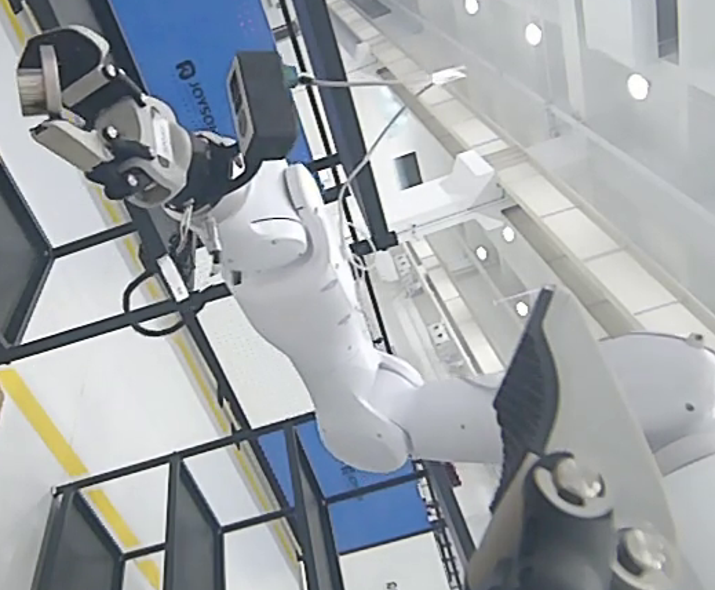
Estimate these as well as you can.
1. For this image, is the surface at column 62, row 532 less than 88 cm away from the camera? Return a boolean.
False
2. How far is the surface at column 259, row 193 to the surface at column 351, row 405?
24.2 cm
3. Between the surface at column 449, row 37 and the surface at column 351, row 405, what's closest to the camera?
The surface at column 351, row 405
